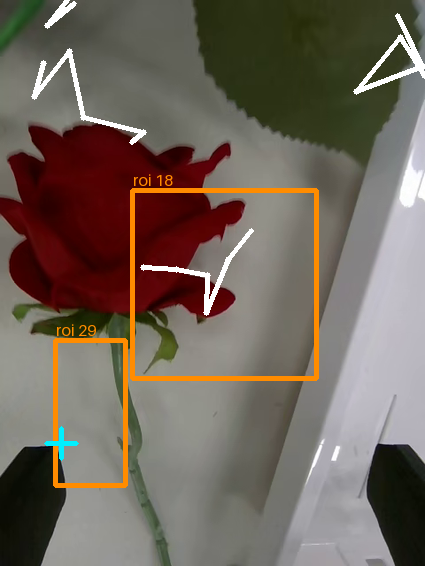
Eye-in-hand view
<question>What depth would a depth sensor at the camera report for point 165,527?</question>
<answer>198 mm</answer>
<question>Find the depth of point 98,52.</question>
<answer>140 mm</answer>
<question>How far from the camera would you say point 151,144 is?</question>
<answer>154 mm</answer>
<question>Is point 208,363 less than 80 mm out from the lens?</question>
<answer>Nope</answer>
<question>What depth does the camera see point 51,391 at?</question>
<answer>165 mm</answer>
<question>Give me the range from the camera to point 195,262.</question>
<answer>171 mm</answer>
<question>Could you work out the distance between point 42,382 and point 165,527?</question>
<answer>114 mm</answer>
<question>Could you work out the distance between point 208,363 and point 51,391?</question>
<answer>78 mm</answer>
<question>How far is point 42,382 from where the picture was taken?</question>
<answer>163 mm</answer>
